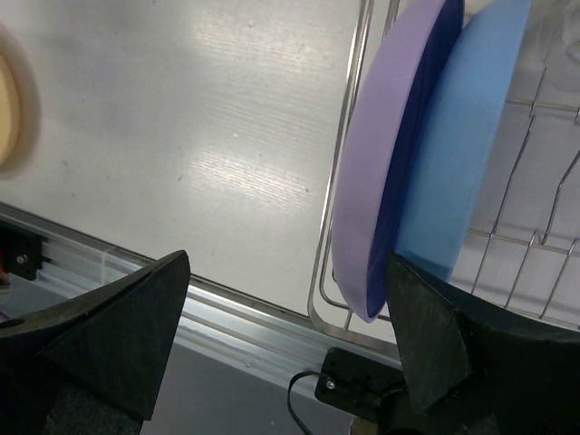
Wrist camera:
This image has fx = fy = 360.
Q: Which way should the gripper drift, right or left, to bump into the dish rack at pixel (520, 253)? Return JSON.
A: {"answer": "right"}
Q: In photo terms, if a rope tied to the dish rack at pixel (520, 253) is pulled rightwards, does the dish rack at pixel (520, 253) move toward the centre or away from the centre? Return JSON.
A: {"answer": "away from the centre"}
